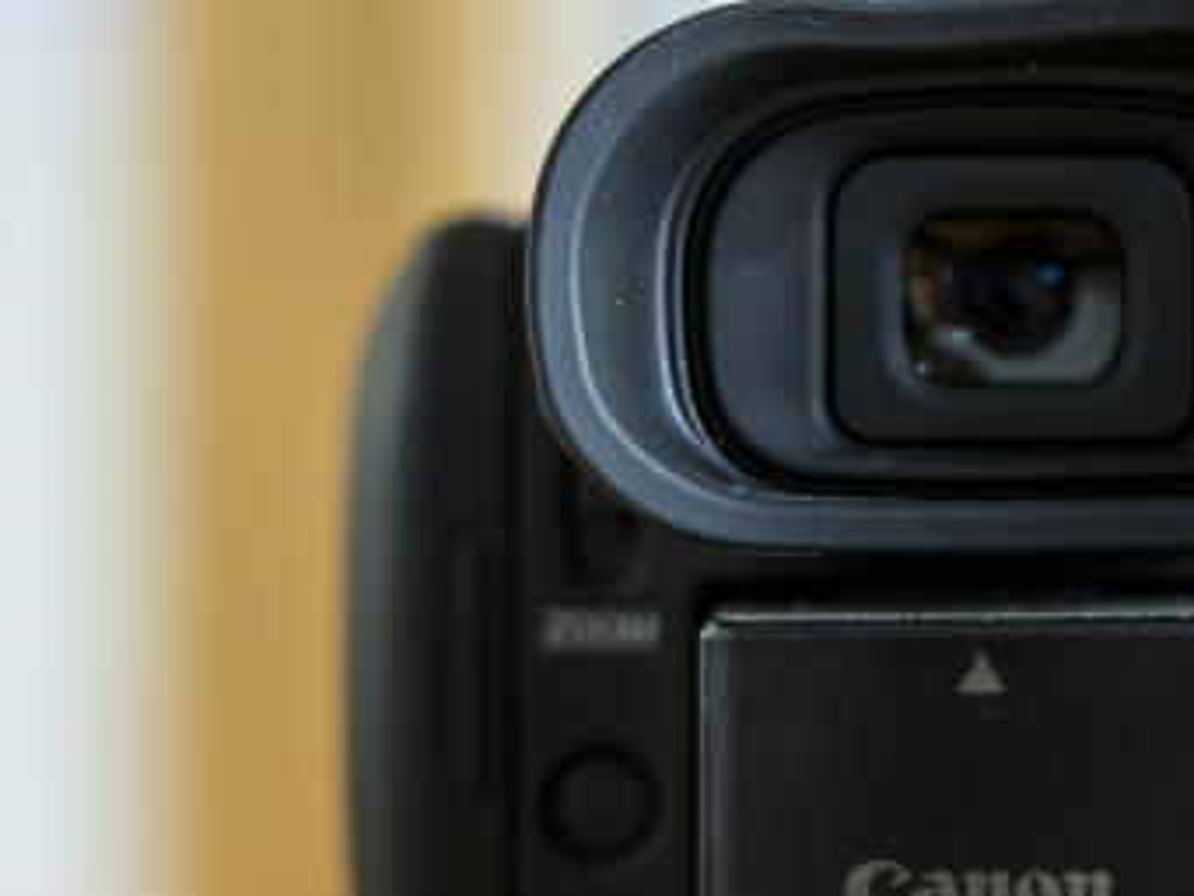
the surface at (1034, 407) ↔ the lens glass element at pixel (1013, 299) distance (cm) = 1.0
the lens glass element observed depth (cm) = 33.1
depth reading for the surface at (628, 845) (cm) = 34.9
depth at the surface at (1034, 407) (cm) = 32.6
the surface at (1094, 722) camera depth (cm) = 31.1
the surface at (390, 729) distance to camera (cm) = 35.1
